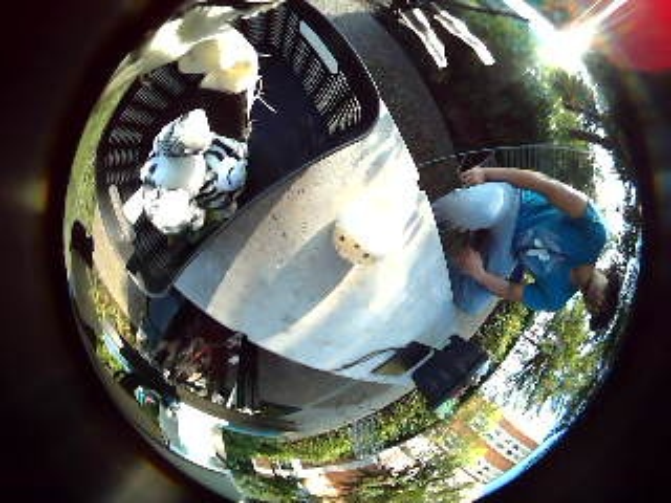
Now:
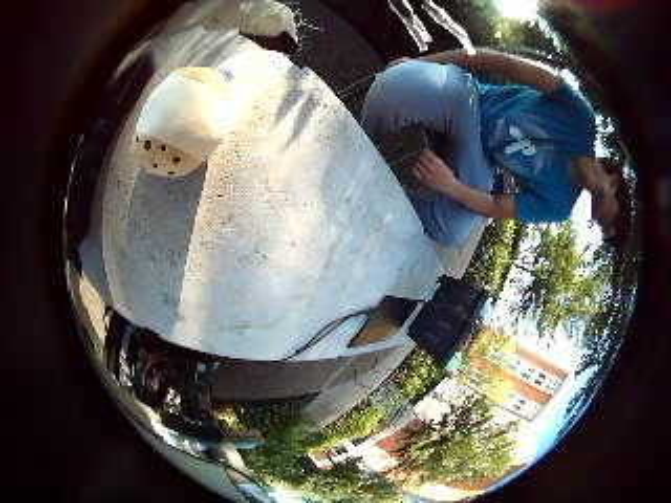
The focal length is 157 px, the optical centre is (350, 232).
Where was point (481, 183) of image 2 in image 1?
[502, 272]
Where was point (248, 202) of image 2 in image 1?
[375, 274]
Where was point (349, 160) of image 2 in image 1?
[427, 255]
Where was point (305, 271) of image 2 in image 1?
[380, 315]
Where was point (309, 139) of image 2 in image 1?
[413, 244]
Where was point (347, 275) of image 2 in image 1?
[399, 322]
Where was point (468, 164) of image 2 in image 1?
[497, 258]
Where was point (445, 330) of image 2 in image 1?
[444, 379]
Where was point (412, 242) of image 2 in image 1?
[442, 306]
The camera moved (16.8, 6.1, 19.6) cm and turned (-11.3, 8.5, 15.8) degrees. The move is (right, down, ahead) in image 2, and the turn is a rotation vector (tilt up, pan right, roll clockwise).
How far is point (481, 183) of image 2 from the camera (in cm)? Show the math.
Match in image 1: (502, 272)
Lens distortion: too large to triangulate
Depth ≈ 48.2 cm
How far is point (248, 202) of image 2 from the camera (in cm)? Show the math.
Match in image 1: (375, 274)
Lens distortion: too large to triangulate
Depth ≈ 20.5 cm
